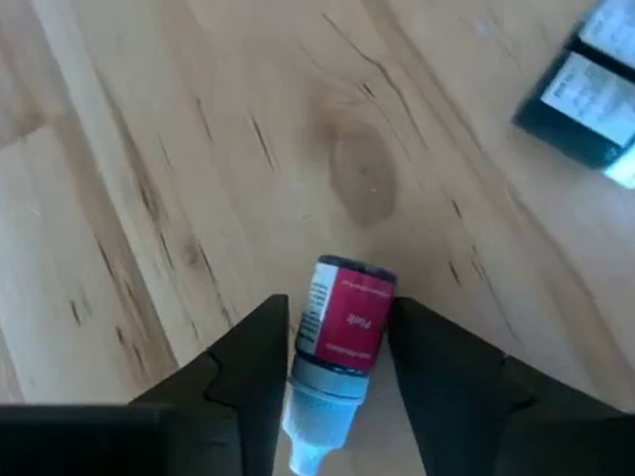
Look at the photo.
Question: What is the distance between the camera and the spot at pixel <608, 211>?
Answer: 10.2 cm

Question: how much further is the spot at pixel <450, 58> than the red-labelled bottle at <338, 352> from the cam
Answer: 2.5 cm

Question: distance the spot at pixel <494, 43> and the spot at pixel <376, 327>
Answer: 7.8 cm

